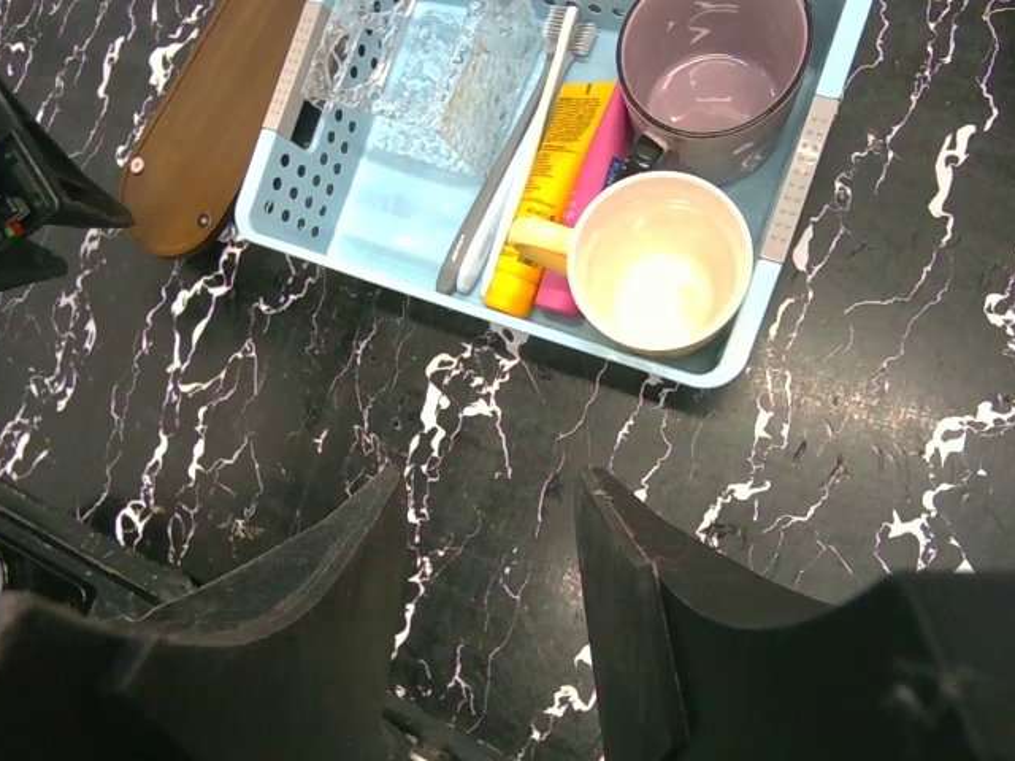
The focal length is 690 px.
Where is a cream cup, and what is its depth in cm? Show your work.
Pixel: (660, 262)
Edge pixels: (582, 313), (711, 184)
Apparent size = sqrt((711 - 582)^2 + (313 - 184)^2) = 182 px
Physical size: about 8.0 cm
Distance = focal length * physical size / apparent size = 690 * 8.0 / 182 = 30.3 cm
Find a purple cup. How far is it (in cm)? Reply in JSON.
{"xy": [709, 72], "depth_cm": 39.5}
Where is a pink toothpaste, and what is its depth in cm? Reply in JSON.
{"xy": [590, 159], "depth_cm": 38.9}
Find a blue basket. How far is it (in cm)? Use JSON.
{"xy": [790, 176], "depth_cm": 31.0}
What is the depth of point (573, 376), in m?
0.419
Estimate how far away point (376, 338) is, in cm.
46.1
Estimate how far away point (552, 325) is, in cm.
42.0
